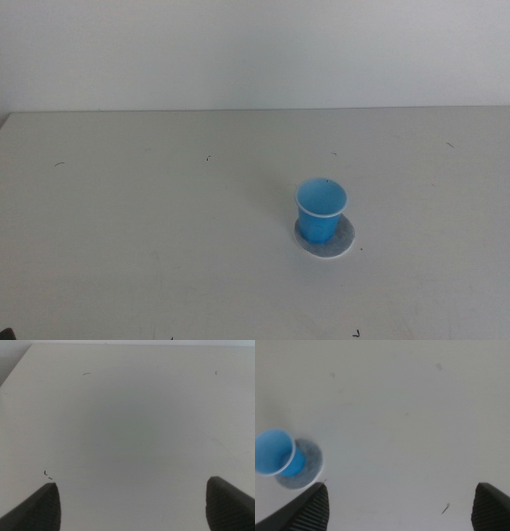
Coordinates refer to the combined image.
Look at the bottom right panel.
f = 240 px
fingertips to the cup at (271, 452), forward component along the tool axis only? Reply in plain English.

Around 27.1 cm forward.

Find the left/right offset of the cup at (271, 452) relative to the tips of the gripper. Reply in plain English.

Roughly 20.5 cm left for the cup at (271, 452).

